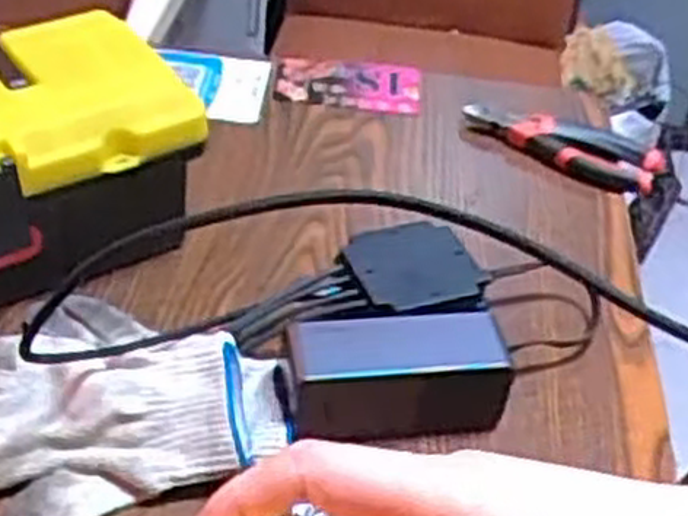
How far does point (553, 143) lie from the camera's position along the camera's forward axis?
2.824 feet

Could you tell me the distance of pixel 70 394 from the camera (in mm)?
609

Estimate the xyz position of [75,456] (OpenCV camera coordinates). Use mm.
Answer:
(-144, 106, 583)

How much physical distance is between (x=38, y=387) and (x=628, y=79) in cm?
145.9

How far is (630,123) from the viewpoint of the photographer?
5.690ft

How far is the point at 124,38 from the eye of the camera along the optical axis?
2.279 ft

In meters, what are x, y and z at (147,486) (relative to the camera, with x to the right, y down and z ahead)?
(-0.105, 0.122, 0.582)

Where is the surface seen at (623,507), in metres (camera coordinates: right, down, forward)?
(0.067, 0.060, 0.264)

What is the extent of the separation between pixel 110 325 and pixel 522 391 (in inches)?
10.06

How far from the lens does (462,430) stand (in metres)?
0.65

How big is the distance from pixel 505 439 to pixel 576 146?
29.4cm

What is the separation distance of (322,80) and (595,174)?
0.23 metres

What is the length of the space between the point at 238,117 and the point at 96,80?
0.803 feet

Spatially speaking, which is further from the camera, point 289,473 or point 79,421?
point 79,421

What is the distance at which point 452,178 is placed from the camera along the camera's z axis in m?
0.84

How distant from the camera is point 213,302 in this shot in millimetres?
717

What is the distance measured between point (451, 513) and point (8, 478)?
0.39 meters

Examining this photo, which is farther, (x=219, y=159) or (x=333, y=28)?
(x=333, y=28)

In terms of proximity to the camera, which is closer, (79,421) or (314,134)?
(79,421)

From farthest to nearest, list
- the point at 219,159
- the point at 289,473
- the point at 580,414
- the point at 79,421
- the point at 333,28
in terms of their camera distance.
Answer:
the point at 333,28 → the point at 219,159 → the point at 580,414 → the point at 79,421 → the point at 289,473

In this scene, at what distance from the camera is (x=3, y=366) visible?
2.029 feet

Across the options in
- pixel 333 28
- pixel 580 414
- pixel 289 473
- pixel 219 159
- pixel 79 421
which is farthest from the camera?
pixel 333 28

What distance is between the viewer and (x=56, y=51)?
2.222 feet
